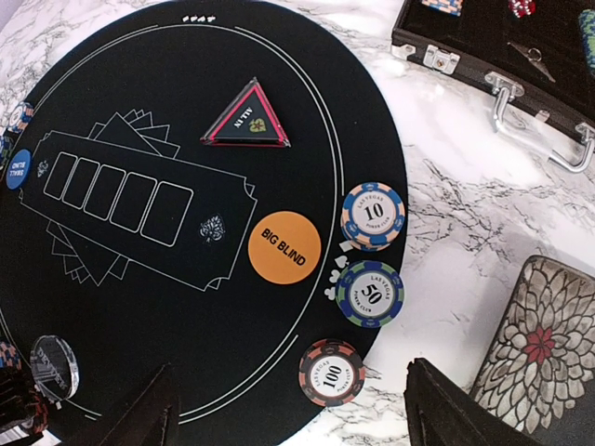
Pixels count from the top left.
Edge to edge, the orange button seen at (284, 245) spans 49 millimeters.
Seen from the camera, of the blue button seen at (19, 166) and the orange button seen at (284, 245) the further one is the blue button.
